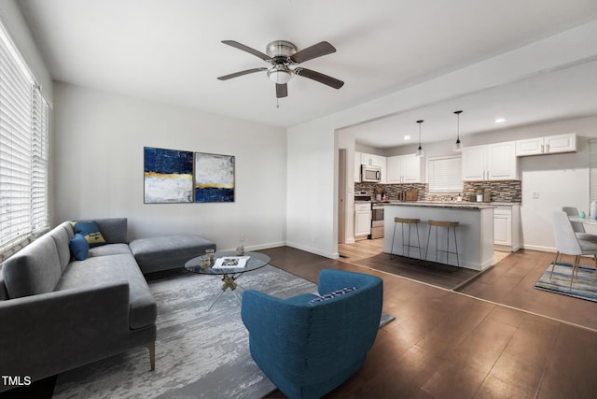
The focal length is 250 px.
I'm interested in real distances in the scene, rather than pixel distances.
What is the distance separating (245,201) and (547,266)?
5342mm

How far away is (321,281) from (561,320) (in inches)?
95.2

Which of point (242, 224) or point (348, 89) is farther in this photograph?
point (242, 224)

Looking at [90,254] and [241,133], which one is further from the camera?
[241,133]

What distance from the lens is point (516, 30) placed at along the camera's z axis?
7.39ft

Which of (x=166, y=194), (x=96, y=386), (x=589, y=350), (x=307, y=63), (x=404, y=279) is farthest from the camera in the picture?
(x=166, y=194)

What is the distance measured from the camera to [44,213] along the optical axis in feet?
9.81

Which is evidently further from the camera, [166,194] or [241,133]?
[241,133]

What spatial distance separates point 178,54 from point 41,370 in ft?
9.32

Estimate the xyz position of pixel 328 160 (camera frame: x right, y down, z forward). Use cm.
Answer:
(57, -74, 474)

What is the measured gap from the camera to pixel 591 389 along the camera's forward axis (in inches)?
61.6

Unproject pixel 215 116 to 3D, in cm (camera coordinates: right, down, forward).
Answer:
(-156, -157, 474)

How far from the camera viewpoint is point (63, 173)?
11.4ft

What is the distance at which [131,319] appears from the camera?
1679 millimetres

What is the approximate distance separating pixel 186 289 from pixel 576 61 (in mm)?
4604

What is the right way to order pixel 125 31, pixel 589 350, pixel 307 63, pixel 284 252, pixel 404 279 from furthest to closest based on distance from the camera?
pixel 284 252 > pixel 404 279 > pixel 307 63 > pixel 125 31 > pixel 589 350

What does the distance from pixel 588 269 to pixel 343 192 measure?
4265 mm

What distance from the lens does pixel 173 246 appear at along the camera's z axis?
3.45 m

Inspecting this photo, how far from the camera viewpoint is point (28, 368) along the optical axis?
4.54 ft

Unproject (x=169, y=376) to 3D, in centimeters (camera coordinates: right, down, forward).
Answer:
(-86, 117, 166)

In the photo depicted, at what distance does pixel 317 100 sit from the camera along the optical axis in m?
4.00

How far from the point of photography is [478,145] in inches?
233

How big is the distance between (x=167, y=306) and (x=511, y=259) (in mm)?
5608
